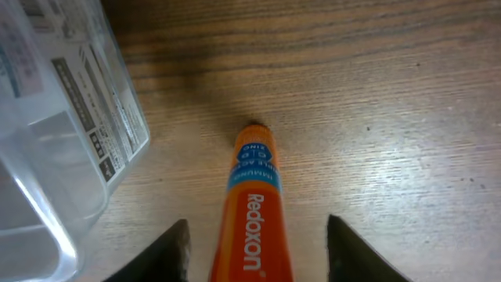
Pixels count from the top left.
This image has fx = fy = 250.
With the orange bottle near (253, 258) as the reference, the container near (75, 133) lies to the left in the picture.
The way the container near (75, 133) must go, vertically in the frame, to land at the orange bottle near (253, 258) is down.
